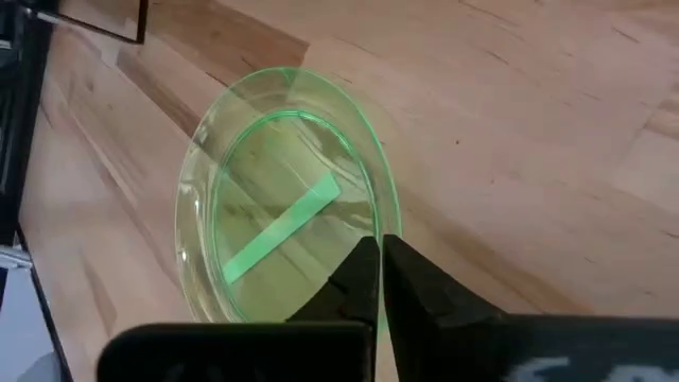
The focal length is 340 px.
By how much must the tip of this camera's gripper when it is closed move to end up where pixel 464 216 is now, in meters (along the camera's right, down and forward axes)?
(0.032, -0.009, 0.015)

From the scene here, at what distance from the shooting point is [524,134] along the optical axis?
0.113 metres

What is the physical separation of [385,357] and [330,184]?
7.9 cm

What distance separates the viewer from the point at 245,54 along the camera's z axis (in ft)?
0.656

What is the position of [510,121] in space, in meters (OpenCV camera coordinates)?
(0.055, -0.024, 0.116)

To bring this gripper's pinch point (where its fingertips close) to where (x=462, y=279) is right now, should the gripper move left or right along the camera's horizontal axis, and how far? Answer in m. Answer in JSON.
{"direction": "right", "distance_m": 0.031}

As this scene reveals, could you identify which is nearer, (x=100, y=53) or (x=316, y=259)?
(x=316, y=259)

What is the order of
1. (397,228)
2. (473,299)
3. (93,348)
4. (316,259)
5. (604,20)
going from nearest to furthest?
(473,299)
(604,20)
(397,228)
(316,259)
(93,348)

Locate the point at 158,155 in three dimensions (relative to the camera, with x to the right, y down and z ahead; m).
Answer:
(-0.142, -0.027, 0.258)

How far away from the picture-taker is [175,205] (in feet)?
0.795

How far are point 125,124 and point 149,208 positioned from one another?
0.280 feet

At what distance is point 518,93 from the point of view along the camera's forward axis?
0.114 meters

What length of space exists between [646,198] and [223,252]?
0.198 m

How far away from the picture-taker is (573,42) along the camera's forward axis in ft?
0.347

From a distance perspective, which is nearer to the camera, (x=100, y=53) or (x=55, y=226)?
(x=100, y=53)

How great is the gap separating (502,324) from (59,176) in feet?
1.650

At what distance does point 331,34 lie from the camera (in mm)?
162

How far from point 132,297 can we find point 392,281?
0.279m

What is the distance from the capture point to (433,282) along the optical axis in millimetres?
73

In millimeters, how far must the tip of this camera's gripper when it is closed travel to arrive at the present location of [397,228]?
33

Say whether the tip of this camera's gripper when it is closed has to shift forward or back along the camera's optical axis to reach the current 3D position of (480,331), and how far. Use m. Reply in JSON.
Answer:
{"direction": "back", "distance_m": 0.066}

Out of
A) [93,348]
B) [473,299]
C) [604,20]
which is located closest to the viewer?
[473,299]

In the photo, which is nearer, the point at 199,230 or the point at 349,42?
the point at 349,42

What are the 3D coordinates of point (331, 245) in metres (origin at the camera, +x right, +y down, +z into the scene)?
(-0.007, 0.025, 0.160)

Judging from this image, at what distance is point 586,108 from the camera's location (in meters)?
0.103

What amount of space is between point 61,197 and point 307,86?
1.264 ft

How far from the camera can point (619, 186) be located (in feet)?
0.323
